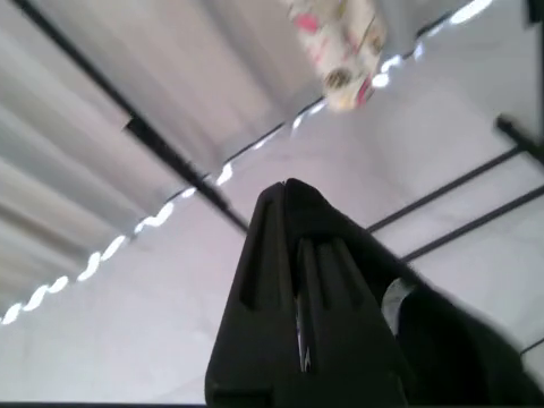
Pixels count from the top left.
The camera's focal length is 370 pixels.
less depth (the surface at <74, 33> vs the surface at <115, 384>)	the surface at <74, 33>
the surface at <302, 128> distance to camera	1.49 m
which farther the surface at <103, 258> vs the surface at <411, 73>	the surface at <103, 258>
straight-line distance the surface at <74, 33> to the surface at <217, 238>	0.83 m
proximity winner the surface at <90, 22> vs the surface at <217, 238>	the surface at <90, 22>
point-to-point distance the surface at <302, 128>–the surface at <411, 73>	0.44 m
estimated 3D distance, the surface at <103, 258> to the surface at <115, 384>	0.59 m
